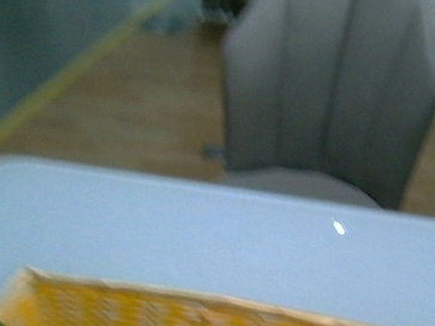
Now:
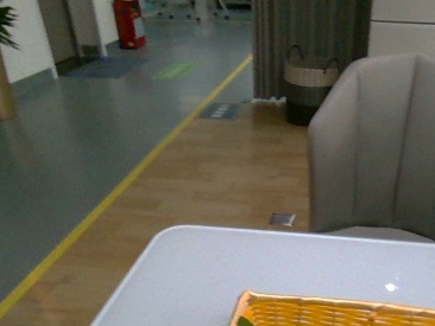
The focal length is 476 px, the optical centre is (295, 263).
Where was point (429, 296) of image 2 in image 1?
[315, 275]
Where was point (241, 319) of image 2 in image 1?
out of view
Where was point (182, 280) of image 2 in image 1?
out of view
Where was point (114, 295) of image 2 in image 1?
out of view
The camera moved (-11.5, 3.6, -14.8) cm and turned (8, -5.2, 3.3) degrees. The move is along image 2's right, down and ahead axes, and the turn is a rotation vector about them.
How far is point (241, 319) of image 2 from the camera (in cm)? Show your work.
In image 1: out of view, so can't triangulate
Depth ≈ 46.7 cm
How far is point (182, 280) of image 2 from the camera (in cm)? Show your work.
In image 1: out of view, so can't triangulate
Depth ≈ 68.8 cm
